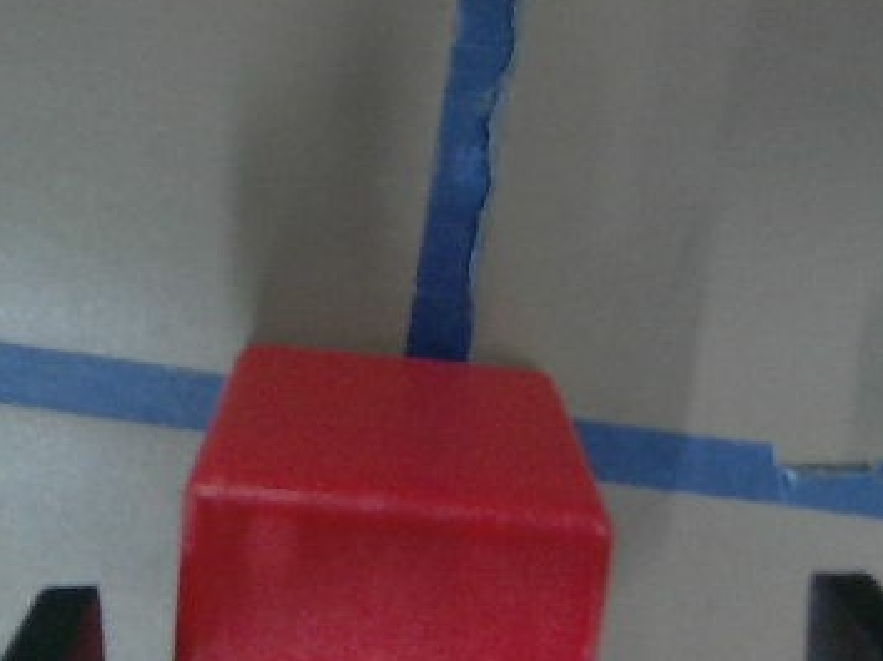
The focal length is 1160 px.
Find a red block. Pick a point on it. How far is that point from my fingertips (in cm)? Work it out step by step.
Where the fingertips would meet: pixel (447, 605), depth ≈ 16.0 cm
Red block: pixel (397, 535), depth ≈ 13.1 cm
Forward = object depth - fingertip depth = 13.1 - 16.0 = -2.9 cm
Right of the fingertips ≈ -0.8 cm
Down from the fingertips ≈ -1.8 cm
Straight-line distance = √(forward² + right² + down²) = √((-2.9)² + (-0.8)² + (-1.8)²) = 3.5 cm
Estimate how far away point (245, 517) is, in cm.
13.1
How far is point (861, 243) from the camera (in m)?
0.173
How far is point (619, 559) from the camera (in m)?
0.184
